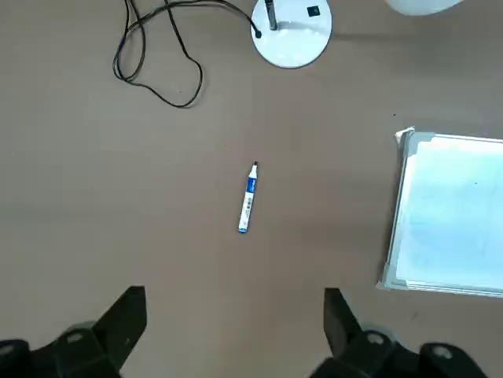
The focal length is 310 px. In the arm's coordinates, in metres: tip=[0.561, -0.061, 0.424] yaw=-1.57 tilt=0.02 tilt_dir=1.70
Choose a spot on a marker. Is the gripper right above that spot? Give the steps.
Marker: at (248, 198)
Going straight down, the gripper lands at: (256, 191)
Error right in the image ~ -0.014 m
Error up in the image ~ -0.012 m
Image right, in the arm's axes = (cos(yaw), sin(yaw)) = (cos(-1.57), sin(-1.57)) = (0.001, -1.000)
Image up, in the arm's axes = (-sin(yaw), cos(yaw)) = (1.000, 0.001)
Move = error right * image right + error up * image up = -0.014 * (0.001, -1.000) + (-0.012) * (1.000, 0.001) = (-0.012, 0.014) m
Goal = tip + move = (0.561, -0.061) + (-0.012, 0.014) = (0.549, -0.047) m
Length of the move = sqrt((-0.012)**2 + 0.014**2) = 0.018 m
Lined up (within 0.02 m)? 0.018 < 0.02, so yes
